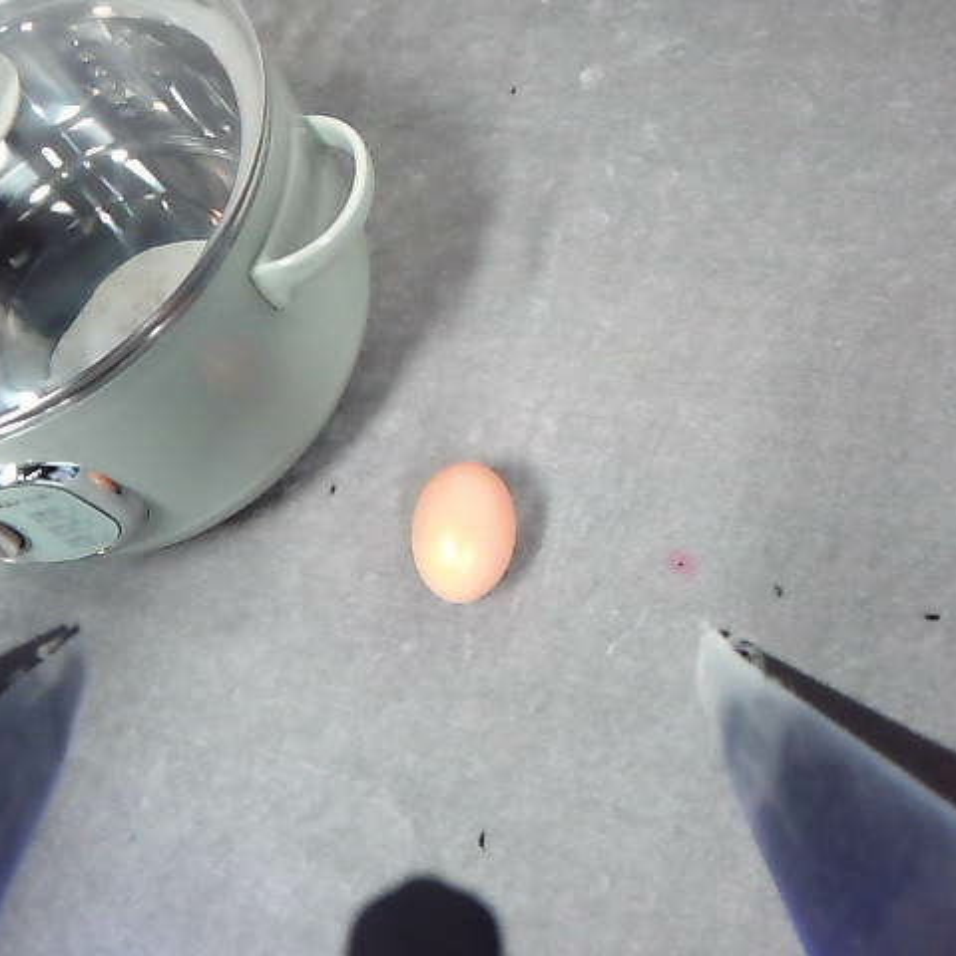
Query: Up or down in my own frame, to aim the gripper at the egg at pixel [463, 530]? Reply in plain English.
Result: In the gripper frame, the vertical direction toward the egg at pixel [463, 530] is down.
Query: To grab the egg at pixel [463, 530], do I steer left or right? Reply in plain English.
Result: To bring the tool in line with the egg at pixel [463, 530], nudge it right.
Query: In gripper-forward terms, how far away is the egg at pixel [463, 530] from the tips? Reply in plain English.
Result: The forward offset of the egg at pixel [463, 530] from the gripper's fingertips along the gripper's pointing direction is 20.6 centimeters.
